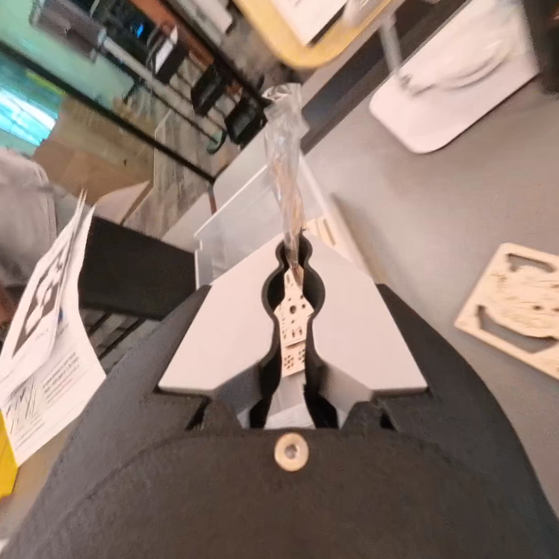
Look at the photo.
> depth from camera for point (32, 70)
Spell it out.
one hundred twenty-one centimetres
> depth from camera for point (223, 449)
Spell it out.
five centimetres
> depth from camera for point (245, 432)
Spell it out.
five centimetres
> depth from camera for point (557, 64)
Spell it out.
twenty-two centimetres
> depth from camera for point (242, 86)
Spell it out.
one hundred seventy-three centimetres
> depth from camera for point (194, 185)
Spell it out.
two hundred thirty-six centimetres
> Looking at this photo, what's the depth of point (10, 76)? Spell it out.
three hundred fifty centimetres
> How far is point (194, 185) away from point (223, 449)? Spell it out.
two hundred fifty-six centimetres
